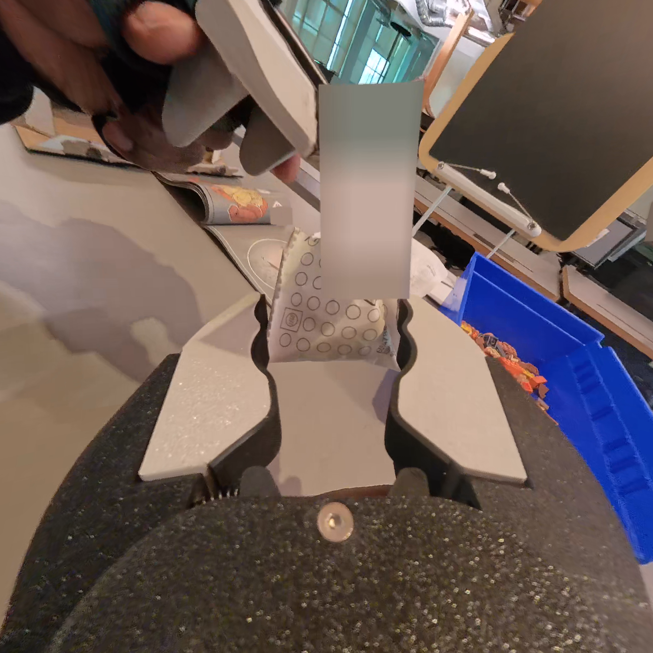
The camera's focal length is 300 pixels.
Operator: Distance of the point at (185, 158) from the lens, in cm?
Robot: The point at (185, 158) sits about 17.2 cm away.
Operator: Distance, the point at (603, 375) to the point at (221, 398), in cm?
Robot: Roughly 46.7 cm.
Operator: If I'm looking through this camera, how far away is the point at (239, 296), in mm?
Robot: The camera is 312 mm from the point at (239, 296).
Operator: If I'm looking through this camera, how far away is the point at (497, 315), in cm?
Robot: Estimated at 45.6 cm.
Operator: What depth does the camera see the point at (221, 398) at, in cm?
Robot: That's 7.8 cm.
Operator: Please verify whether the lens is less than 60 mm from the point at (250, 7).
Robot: no
